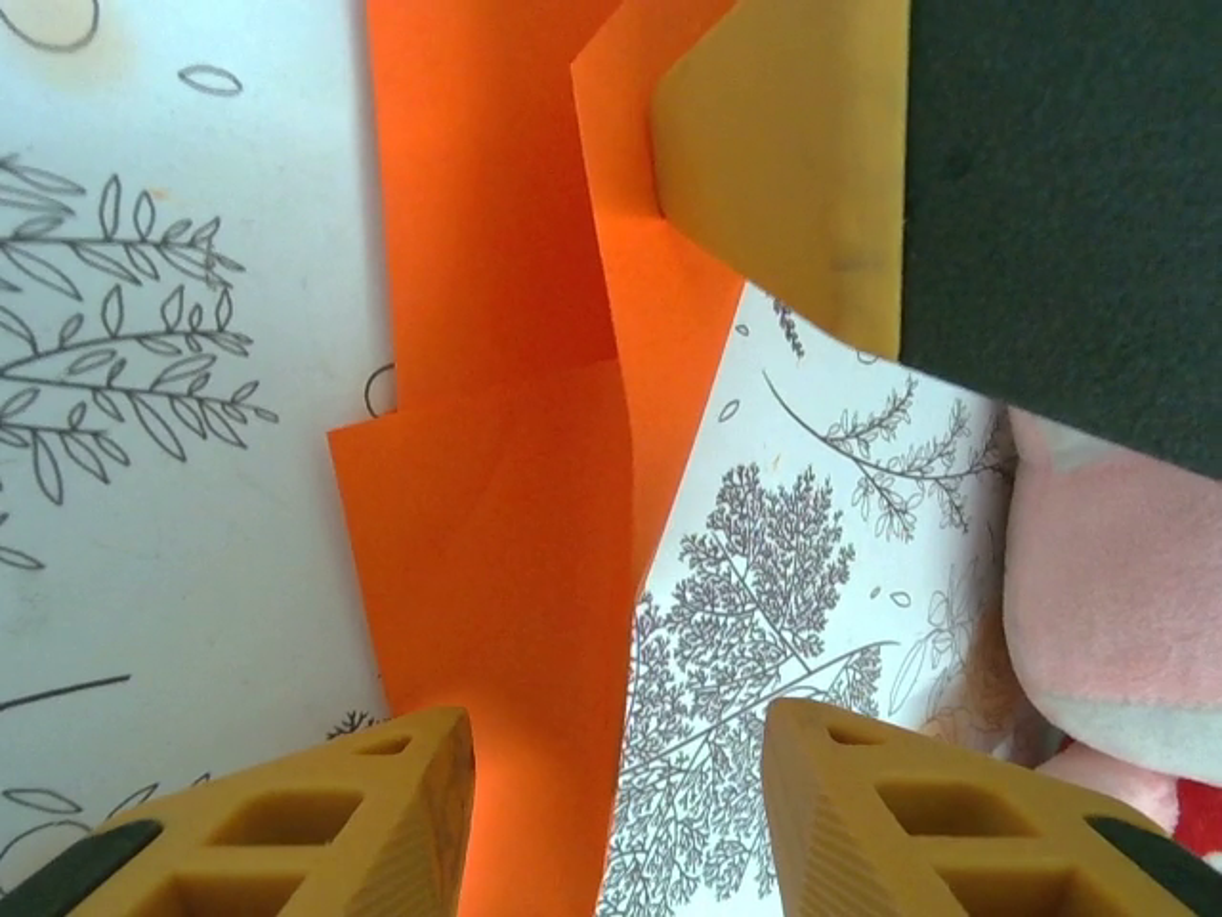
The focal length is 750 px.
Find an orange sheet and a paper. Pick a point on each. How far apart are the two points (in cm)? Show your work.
Orange sheet: at (506, 501), depth ≈ 10.5 cm
Paper: at (188, 600), depth ≈ 8.6 cm
Difference in the image plane ≈ 3.6 cm
Depth difference = 10.5 - 8.6 = 1.9 cm
Total distance = √(difference in the image plane² + depth difference²) = √(3.6² + 1.9²) = 4.1 cm
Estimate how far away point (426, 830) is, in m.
0.074
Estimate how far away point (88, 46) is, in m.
0.076
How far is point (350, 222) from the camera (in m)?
0.093
